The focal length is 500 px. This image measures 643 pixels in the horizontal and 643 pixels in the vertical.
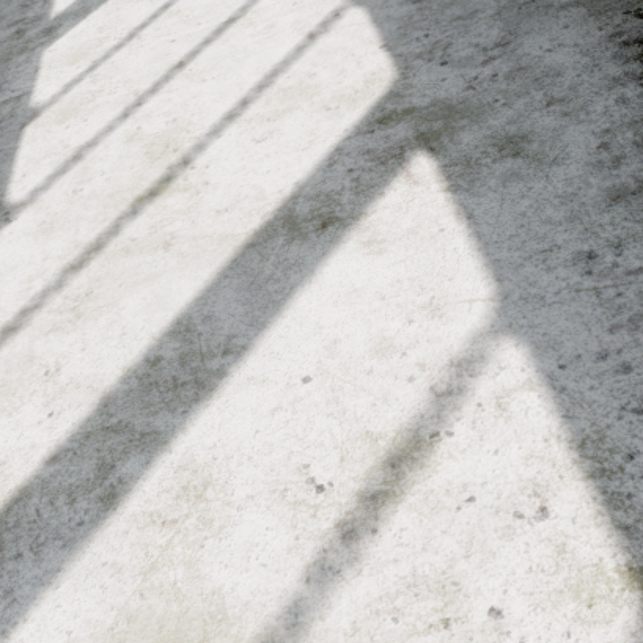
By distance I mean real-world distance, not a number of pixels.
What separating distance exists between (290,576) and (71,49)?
2.89 m

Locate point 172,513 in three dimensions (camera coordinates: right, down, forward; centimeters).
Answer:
(-35, 45, 111)

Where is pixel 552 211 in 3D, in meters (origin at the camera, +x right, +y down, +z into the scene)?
(0.61, -0.28, 1.43)

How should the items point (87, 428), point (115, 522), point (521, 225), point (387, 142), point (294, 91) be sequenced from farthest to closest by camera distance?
point (294, 91) → point (387, 142) → point (521, 225) → point (87, 428) → point (115, 522)

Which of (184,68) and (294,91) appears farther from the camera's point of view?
(184,68)

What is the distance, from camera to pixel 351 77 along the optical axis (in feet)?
6.57

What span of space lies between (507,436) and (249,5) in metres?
2.39

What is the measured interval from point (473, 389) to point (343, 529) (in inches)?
17.0

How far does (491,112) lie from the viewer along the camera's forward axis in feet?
5.65

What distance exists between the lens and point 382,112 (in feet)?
6.03

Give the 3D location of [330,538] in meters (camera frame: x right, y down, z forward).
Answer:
(0.02, 0.46, 1.02)

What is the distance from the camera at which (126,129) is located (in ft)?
7.01

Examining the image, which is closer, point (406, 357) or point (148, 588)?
point (148, 588)

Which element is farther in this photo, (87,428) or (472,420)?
(87,428)

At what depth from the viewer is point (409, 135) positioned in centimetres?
174

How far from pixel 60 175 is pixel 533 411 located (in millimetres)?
1952

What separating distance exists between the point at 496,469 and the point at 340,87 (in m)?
1.53

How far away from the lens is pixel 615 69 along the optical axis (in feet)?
5.64

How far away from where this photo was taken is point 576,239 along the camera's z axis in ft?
4.46

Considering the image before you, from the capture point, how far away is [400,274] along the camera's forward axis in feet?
4.60

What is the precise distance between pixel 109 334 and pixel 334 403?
74cm

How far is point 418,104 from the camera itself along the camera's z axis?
1.82m

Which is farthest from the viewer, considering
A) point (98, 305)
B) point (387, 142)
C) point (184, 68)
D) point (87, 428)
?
point (184, 68)
